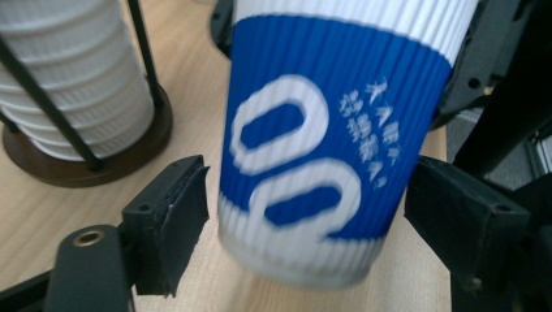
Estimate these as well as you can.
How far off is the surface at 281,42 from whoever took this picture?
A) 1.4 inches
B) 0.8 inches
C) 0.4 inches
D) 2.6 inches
D
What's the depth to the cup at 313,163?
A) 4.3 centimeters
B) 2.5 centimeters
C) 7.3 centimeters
C
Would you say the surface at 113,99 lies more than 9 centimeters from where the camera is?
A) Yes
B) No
A
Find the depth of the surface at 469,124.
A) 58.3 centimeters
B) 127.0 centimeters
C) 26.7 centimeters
B
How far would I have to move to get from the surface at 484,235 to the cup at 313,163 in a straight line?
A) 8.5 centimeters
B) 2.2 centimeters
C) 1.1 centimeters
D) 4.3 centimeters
D
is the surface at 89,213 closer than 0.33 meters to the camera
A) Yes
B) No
A
